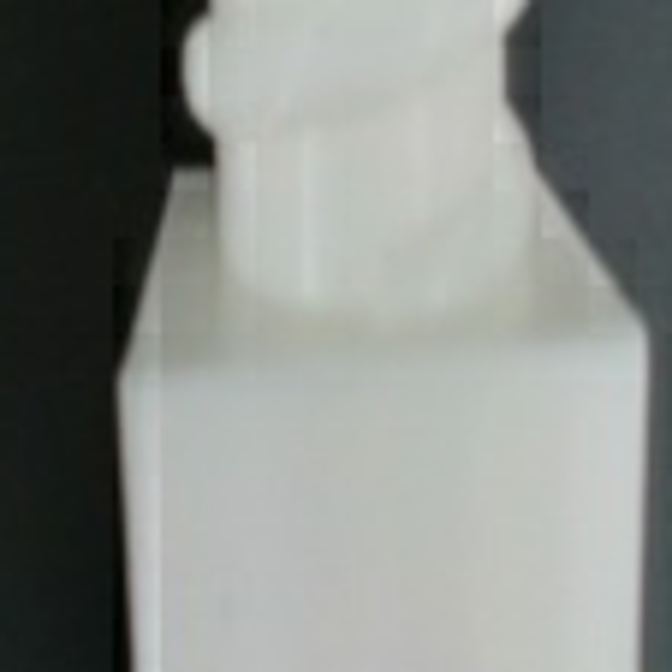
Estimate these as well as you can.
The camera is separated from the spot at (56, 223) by 106mm.
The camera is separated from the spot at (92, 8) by 102mm.
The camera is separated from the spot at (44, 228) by 106mm.
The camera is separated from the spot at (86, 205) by 106mm.
